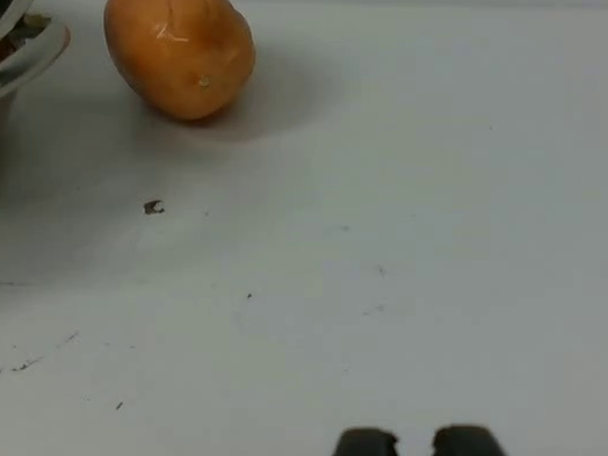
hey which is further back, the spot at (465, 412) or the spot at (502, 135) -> The spot at (502, 135).
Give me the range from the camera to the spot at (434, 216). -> 41.5 centimeters.
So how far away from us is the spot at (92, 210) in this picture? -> 43.5 centimeters.
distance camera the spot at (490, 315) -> 36.4 centimeters.
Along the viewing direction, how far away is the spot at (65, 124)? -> 49.2 centimeters.
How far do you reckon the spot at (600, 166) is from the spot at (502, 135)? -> 4.6 centimeters.
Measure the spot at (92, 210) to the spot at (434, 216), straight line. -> 13.9 centimeters.
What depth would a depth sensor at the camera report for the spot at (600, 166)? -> 43.4 centimeters.
